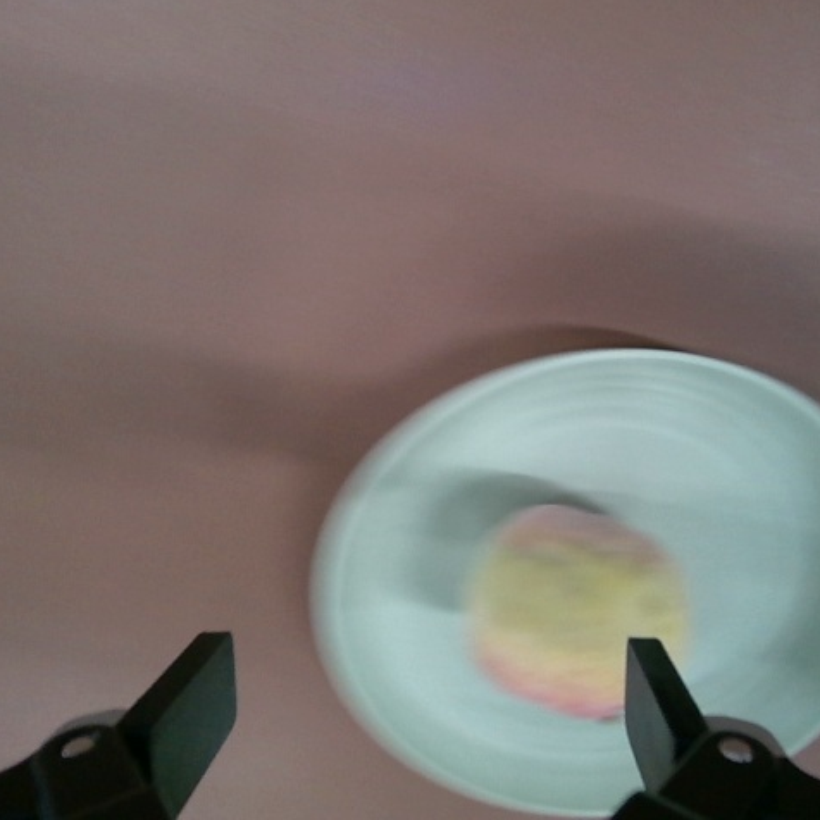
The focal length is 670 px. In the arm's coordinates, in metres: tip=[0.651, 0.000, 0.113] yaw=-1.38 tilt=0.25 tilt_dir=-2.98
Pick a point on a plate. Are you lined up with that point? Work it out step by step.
Plate: pixel (700, 450)
Where the gripper would land: (451, 469)
Gap right in the picture ≈ 0.097 m
Gap up in the picture ≈ 0.006 m
Picture right, in the arm's axes = (cos(yaw), sin(yaw)) = (cos(-1.38), sin(-1.38)) = (0.190, -0.982)
Picture up, in the arm's axes = (-sin(yaw), cos(yaw)) = (0.982, 0.190)
Move = gap right × picture right + gap up × picture up = 0.097 × (0.190, -0.982) + 0.006 × (0.982, 0.190) = (0.024, -0.094) m
Goal = tip + move = (0.651, 0.000) + (0.024, -0.094) = (0.675, -0.094) m
Length of the move = √(0.024² + (-0.094)²) = 0.097 m
Lined up (within 0.02 m)? 0.097 ≥ 0.02, so no
